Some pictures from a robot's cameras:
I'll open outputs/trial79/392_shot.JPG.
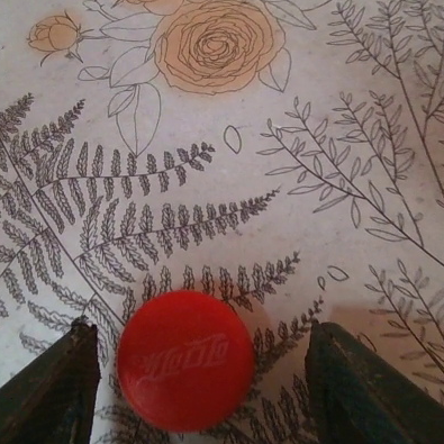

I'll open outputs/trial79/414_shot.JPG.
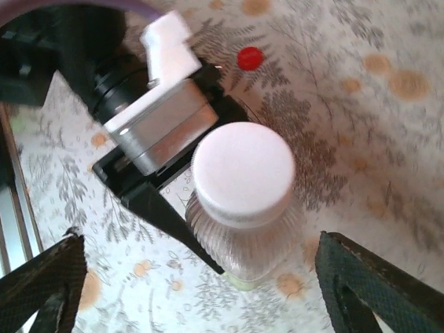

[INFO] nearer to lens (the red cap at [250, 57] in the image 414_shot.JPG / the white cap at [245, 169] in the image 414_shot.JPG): the white cap
